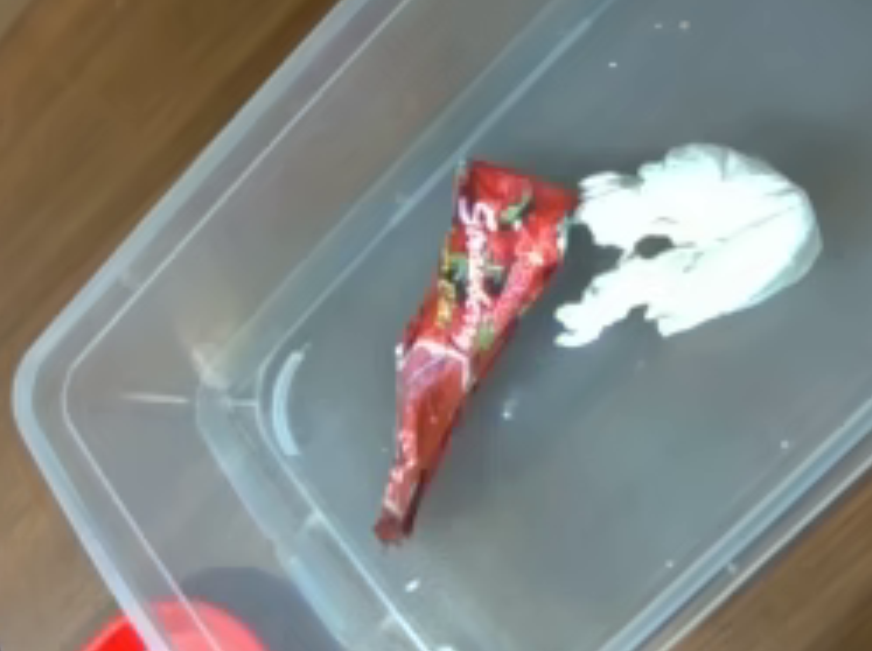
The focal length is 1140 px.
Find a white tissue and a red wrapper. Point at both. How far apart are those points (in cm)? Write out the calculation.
White tissue: at (709, 201), depth ~ 35.6 cm
Red wrapper: at (513, 208), depth ~ 38.6 cm
Difference in the image plane ~ 6.2 cm
Depth difference = 38.6 - 35.6 = 3.0 cm
Straight-line distance = sqrt(difference in the image plane**2 + depth difference**2) = sqrt(6.2**2 + 3.0**2) = 6.9 cm
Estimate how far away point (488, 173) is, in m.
0.394
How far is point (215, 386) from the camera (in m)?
0.426
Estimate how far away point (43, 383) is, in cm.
34.5
